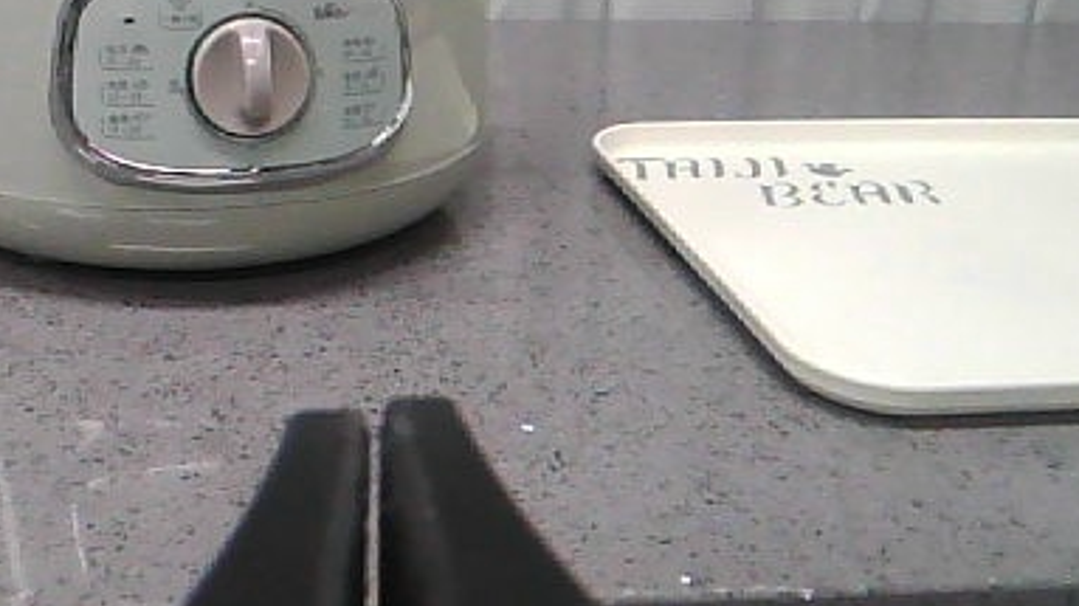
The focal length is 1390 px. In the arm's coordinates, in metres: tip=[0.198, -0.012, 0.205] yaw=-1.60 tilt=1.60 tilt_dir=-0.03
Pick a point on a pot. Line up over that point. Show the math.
Pot: pixel (201, 52)
Spot straight below the gripper: below the image
Offset right in the image ≈ -0.043 m
Offset up in the image ≈ 0.322 m
Image right, in the arm's axes = (cos(yaw), sin(yaw)) = (cos(-1.60), sin(-1.60)) = (-0.029, -1.000)
Image up, in the arm's axes = (-sin(yaw), cos(yaw)) = (1.000, -0.029)
Move = offset right × image right + offset up × image up = -0.043 × (-0.029, -1.000) + 0.322 × (1.000, -0.029) = (0.323, 0.034) m
Goal = tip + move = (0.198, -0.012) + (0.323, 0.034) = (0.521, 0.022) m
Length of the move = √(0.323² + 0.034²) = 0.325 m
Already lined up (within 0.02 m)? 0.325 ≥ 0.02, so no
